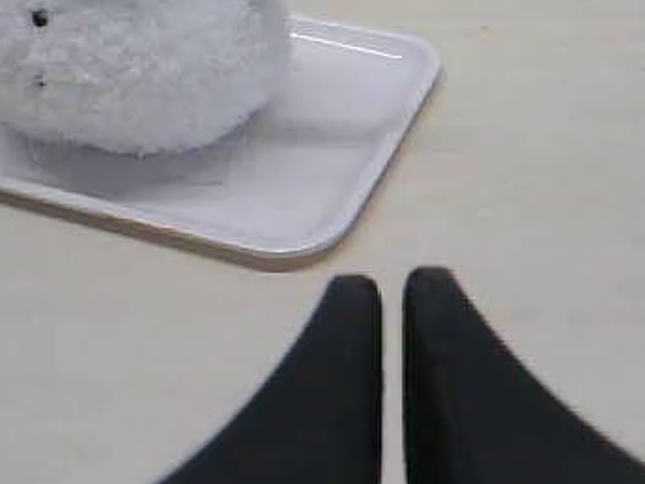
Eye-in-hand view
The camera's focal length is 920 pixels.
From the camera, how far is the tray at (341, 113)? Close to 18.7 in.
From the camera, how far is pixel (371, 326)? Close to 4.0 in.
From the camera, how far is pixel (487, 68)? Close to 20.0 in.
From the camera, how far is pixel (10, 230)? Close to 16.3 in.
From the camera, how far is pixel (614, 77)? Close to 19.5 in.
